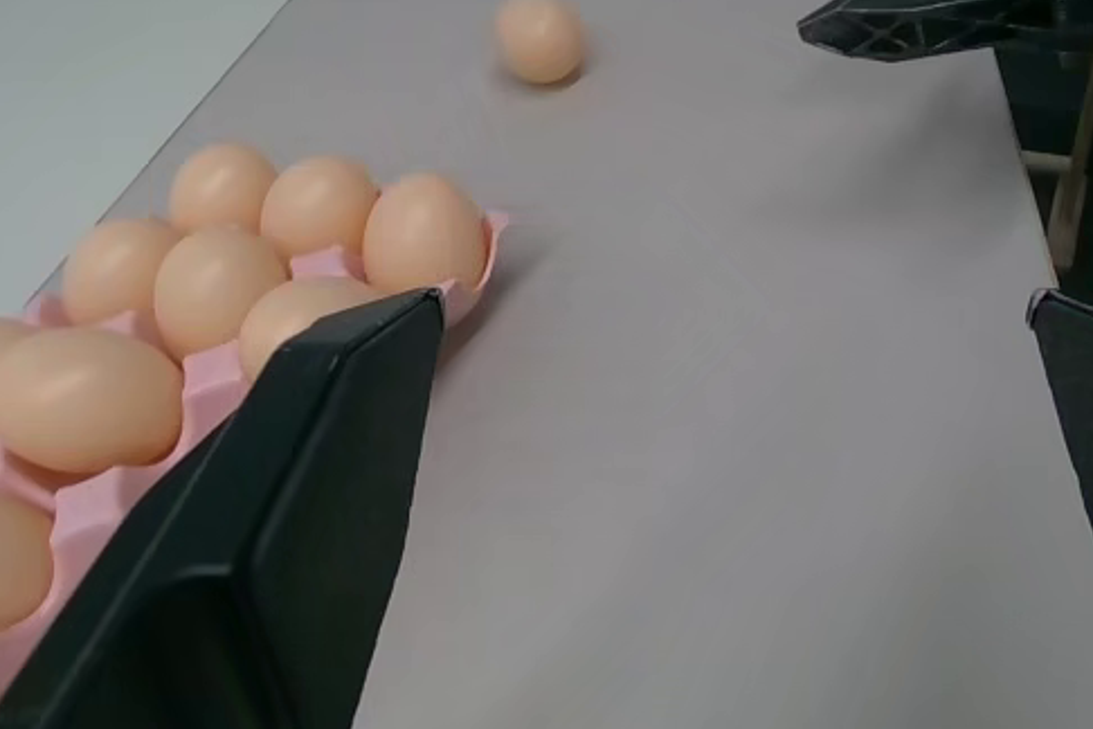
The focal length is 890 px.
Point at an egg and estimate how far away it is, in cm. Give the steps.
Location: (84, 401)
Endpoints: (83, 329), (83, 473)
Apparent size = 473 - 329 = 144 px
Real size ≈ 4.0 cm
Depth = focal length * real size / apparent size = 890 * 4.0 / 144 = 24.7 cm
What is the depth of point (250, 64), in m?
0.469
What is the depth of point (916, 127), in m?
0.344
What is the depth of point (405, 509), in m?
0.087
